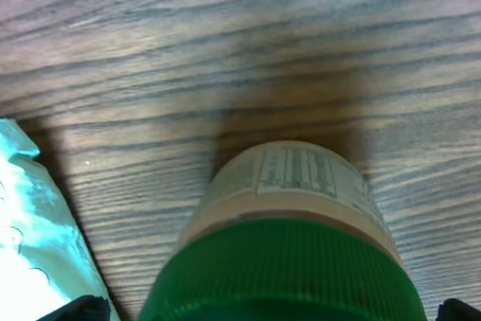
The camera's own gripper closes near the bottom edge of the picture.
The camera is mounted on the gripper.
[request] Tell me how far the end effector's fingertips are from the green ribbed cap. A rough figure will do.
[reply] 45 mm
